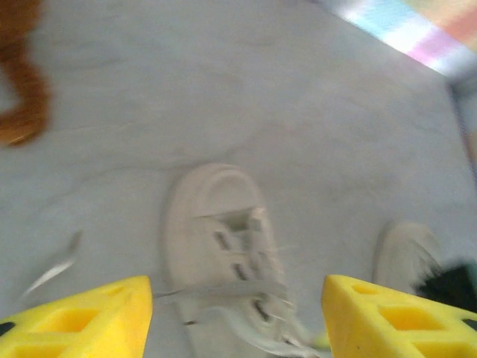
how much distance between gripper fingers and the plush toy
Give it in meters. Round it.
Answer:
0.22 m
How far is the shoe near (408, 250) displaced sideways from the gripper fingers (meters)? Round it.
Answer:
0.24 m right
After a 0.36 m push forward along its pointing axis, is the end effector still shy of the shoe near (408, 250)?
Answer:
Nope
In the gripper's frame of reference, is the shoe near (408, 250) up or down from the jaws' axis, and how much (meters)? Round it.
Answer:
0.19 m down
